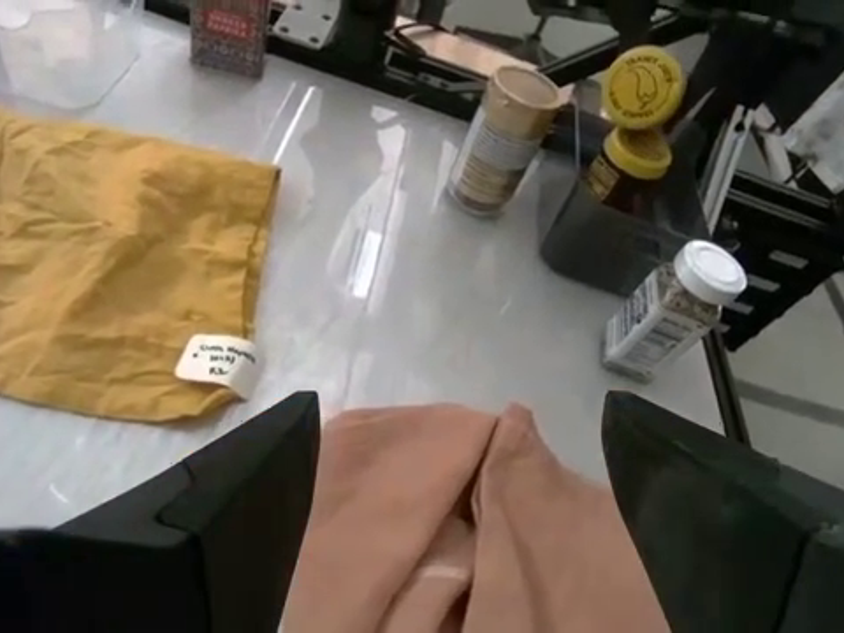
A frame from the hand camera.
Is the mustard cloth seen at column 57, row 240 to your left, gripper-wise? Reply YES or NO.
YES
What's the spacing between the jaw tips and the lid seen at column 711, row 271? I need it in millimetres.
308 mm
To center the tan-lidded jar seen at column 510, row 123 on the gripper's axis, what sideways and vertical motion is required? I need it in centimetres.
6.1 cm to the right, 4.9 cm up
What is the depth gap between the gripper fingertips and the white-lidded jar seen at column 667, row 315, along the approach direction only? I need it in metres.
0.259 m
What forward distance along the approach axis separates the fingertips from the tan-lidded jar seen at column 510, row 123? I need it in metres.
0.358 m
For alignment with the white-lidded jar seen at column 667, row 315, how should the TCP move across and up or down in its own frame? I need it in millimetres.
156 mm to the right, 69 mm down
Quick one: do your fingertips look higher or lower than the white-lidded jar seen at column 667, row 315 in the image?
Lower
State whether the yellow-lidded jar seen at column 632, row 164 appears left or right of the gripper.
Right
